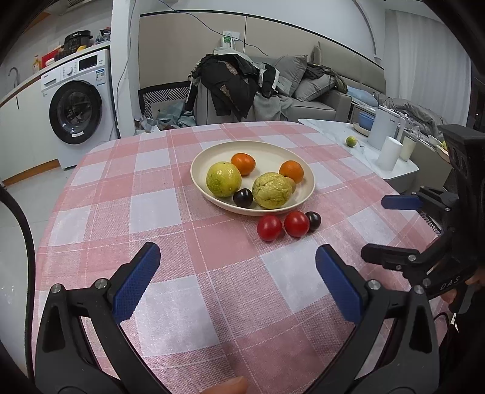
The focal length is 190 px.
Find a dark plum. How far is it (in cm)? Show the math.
Position in the image: (313, 220)
Opposite edges: (312, 211), (315, 230)
Span in pixels = sqrt((315 - 312)^2 + (230 - 211)^2) = 19 px
Actual span: about 2.4 cm
Depth = focal length * actual span / span in pixels = 190 * 2.4 / 19 = 24.0 cm
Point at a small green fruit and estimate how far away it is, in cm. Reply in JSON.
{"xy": [351, 141], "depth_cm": 68.2}
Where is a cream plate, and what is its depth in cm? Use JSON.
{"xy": [273, 148], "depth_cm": 35.6}
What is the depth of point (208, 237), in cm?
21.4
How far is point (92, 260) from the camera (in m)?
0.163
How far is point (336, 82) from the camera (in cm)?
131.2
